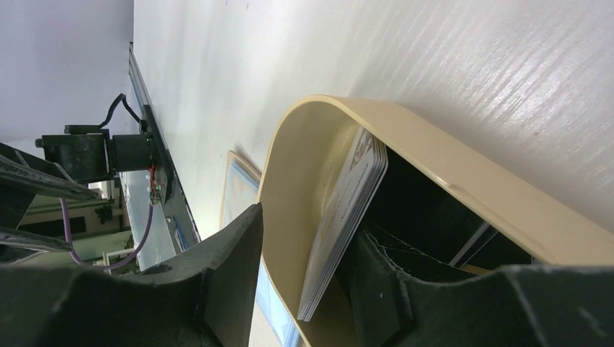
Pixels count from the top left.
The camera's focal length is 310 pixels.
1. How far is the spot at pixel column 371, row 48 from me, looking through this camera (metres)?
The spot at pixel column 371, row 48 sits about 0.15 m away.
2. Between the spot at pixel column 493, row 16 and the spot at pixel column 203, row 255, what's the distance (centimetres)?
Straight line: 12 cm.
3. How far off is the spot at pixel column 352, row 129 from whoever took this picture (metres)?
That's 0.15 m.
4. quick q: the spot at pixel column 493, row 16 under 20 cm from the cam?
yep
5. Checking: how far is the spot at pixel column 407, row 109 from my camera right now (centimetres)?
Somewhere near 12 cm.
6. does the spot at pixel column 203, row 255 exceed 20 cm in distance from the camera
nope
